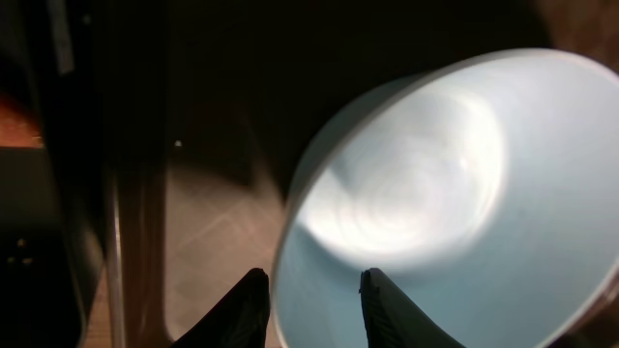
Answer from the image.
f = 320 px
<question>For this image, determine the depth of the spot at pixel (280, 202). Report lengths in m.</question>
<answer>roughly 0.122 m</answer>
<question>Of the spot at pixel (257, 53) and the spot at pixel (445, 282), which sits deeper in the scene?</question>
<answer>the spot at pixel (445, 282)</answer>
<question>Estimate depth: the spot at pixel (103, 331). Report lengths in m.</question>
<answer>roughly 0.121 m</answer>
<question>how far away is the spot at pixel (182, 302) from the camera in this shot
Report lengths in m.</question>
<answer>roughly 0.130 m</answer>
